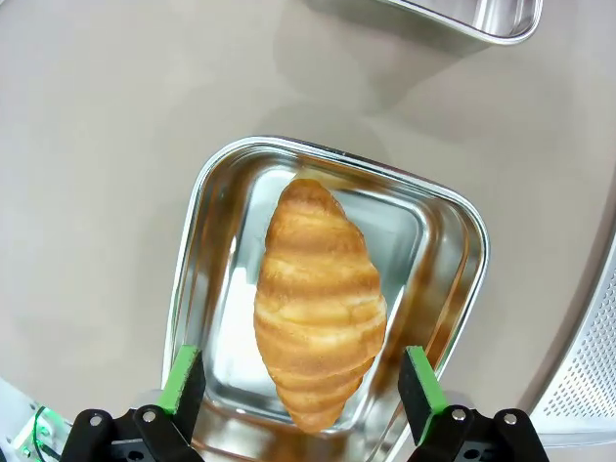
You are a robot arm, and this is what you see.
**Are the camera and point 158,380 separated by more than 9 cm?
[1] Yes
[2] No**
1

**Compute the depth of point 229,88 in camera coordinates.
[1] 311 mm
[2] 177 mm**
2

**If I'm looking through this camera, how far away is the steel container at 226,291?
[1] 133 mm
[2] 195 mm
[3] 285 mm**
2

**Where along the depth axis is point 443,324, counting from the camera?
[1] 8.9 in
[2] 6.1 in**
2

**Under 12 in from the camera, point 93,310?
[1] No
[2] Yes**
2

